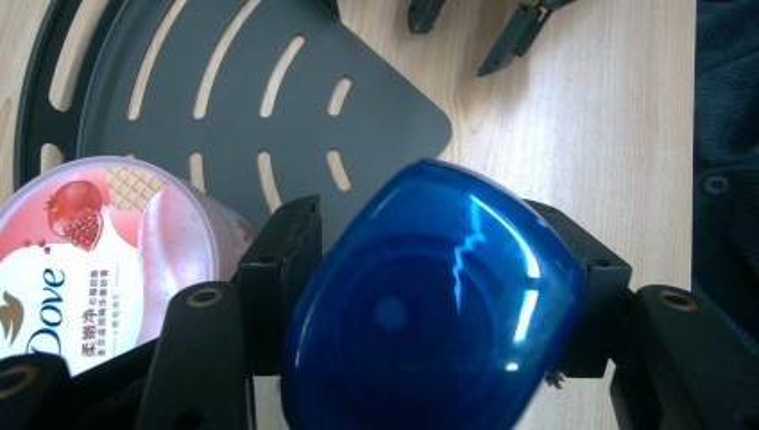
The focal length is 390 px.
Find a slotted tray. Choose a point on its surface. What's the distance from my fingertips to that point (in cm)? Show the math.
Where the fingertips would meet: at (412, 241), depth ≈ 11.4 cm
Slotted tray: at (389, 129), depth ≈ 22.6 cm
Ahead = object depth − fingertip depth = 22.6 − 11.4 = 11.2 cm
Right of the fingertips ≈ -0.4 cm
Down from the fingertips ≈ -5.7 cm
Total distance = √(ahead² + right² + down²) = √(11.2² + (-0.4)² + (-5.7)²) = 12.6 cm
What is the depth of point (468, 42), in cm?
23.6
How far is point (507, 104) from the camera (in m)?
0.228
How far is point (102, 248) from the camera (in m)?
0.146
